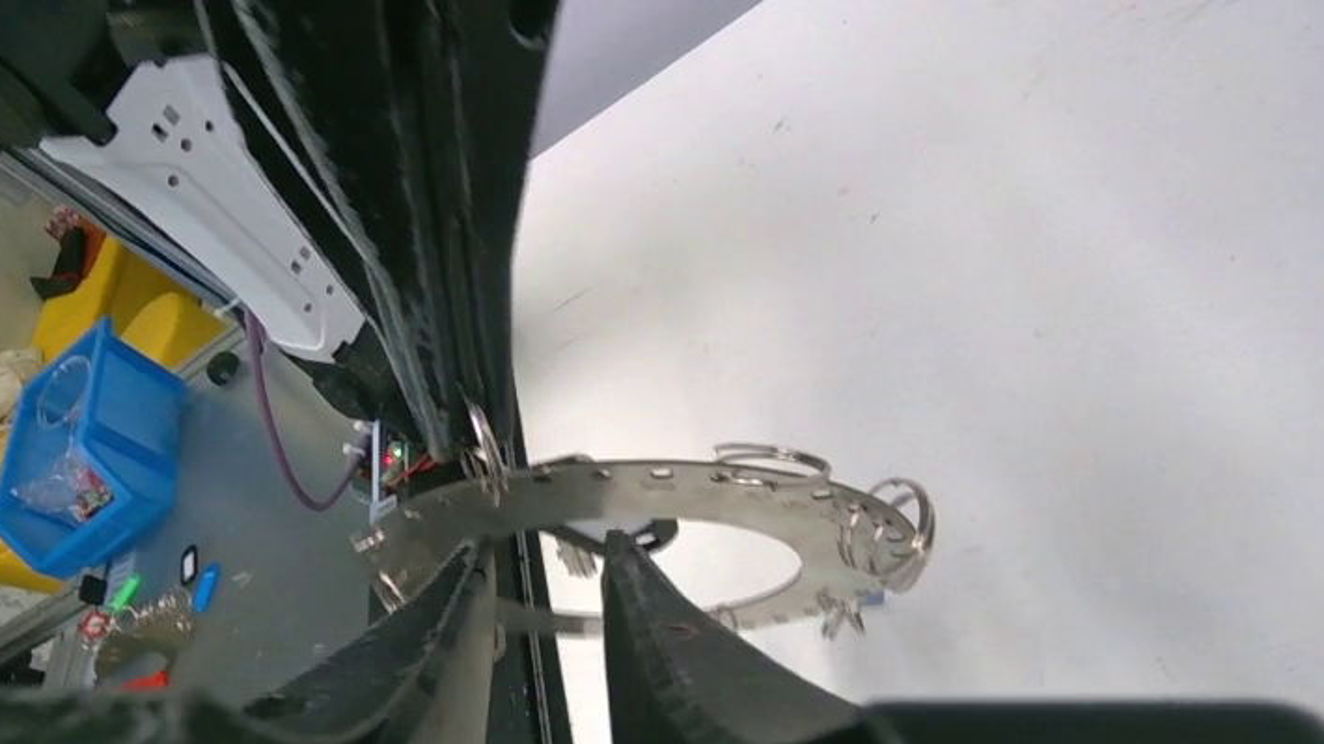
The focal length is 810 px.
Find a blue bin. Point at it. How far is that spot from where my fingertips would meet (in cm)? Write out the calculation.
Where the fingertips would meet: at (548, 551), depth ≈ 14.9 cm
Blue bin: at (101, 405), depth ≈ 81.2 cm
Ahead = object depth - fingertip depth = 81.2 - 14.9 = 66.3 cm
Right of the fingertips ≈ -45.9 cm
Down from the fingertips ≈ -6.8 cm
Total distance = sqrt(ahead^2 + right^2 + down^2) = sqrt(66.3^2 + (-45.9)^2 + (-6.8)^2) = 80.9 cm
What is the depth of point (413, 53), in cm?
11.1
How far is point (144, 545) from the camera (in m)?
0.823
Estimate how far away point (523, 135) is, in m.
0.122
